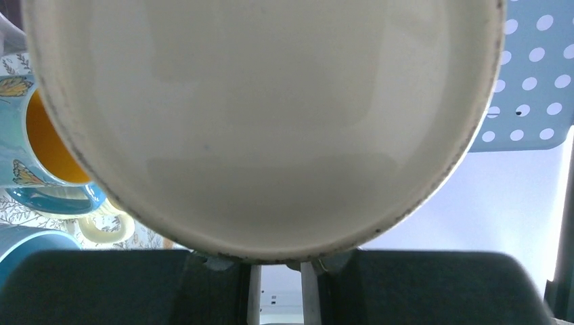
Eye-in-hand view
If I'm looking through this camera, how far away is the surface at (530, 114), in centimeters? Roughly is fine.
The surface at (530, 114) lies at roughly 47 centimeters from the camera.
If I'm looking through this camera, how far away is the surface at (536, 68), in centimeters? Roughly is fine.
The surface at (536, 68) lies at roughly 44 centimeters from the camera.
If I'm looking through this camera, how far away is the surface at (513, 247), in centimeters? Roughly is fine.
The surface at (513, 247) lies at roughly 67 centimeters from the camera.
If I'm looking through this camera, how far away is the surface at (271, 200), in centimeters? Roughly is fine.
The surface at (271, 200) lies at roughly 7 centimeters from the camera.
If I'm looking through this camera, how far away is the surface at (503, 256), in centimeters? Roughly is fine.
The surface at (503, 256) lies at roughly 3 centimeters from the camera.
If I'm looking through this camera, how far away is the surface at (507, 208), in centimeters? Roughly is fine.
The surface at (507, 208) lies at roughly 64 centimeters from the camera.
